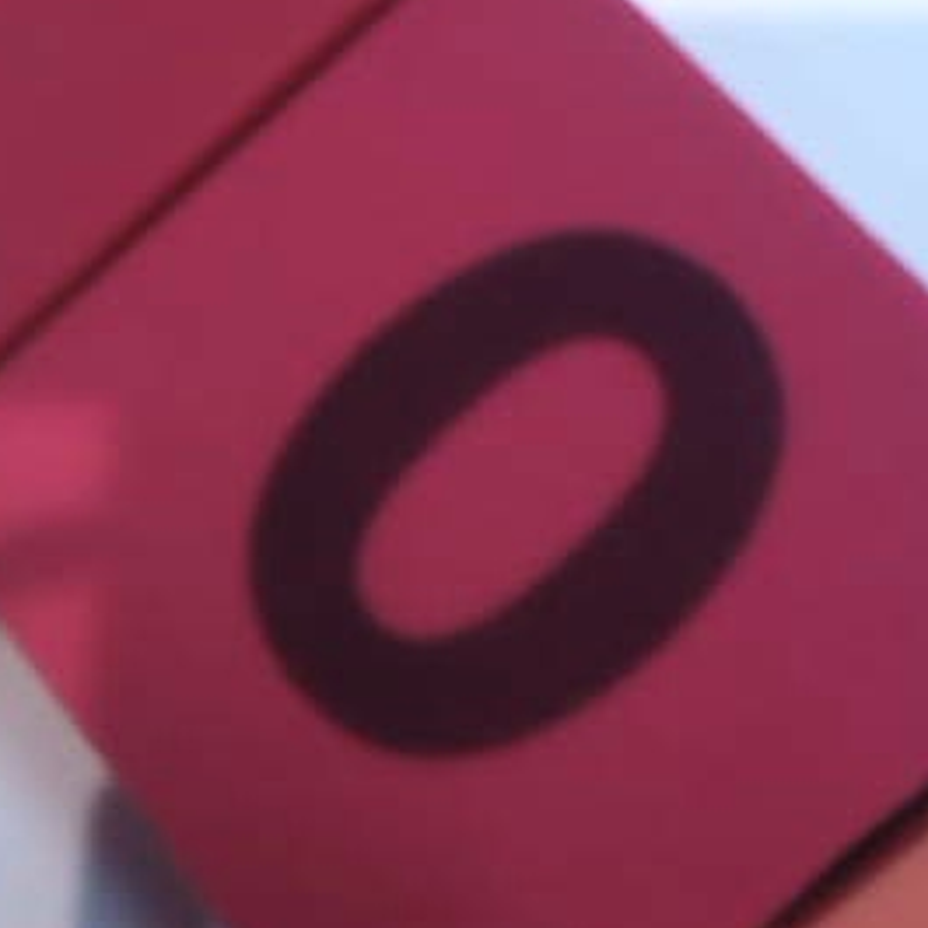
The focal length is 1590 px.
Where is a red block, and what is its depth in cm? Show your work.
Pixel: (513, 527)
Edges: (189, 193), (817, 872)
Apparent span = sqrt((817 - 189)^2 + (872 - 193)^2) = 925 px
Real span: about 4.9 cm
Depth = focal length * real span / apparent span = 1590 * 4.9 / 925 = 8.4 cm
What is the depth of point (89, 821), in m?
0.138
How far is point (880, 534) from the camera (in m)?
0.079
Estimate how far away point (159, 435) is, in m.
0.089
